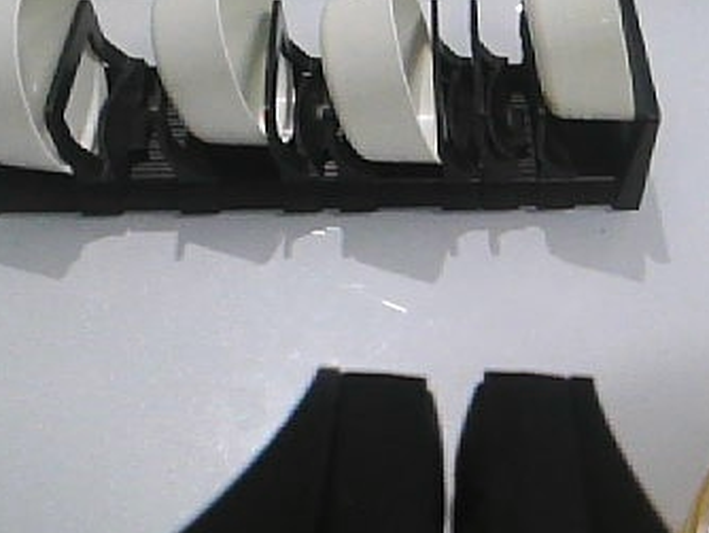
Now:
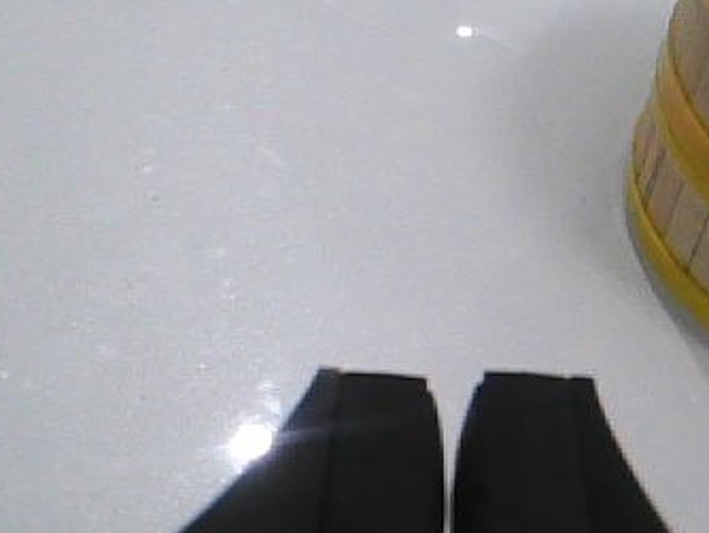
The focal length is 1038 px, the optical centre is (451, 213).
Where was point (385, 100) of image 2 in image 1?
out of view
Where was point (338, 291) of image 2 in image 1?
out of view
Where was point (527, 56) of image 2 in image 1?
hidden
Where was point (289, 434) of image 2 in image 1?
on the gripper
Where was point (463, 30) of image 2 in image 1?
hidden
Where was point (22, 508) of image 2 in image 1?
out of view
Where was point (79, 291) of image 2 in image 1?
out of view
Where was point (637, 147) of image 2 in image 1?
out of view
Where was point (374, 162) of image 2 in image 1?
out of view
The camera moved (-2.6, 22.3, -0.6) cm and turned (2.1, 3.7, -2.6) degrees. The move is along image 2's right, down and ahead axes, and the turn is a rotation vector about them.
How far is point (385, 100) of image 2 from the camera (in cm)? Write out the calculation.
Same point in image 1: out of view, so can't triangulate
Depth by eye ≈ 49.5 cm
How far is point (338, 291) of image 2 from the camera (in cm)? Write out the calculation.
Same point in image 1: out of view, so can't triangulate
Depth by eye ≈ 41.0 cm
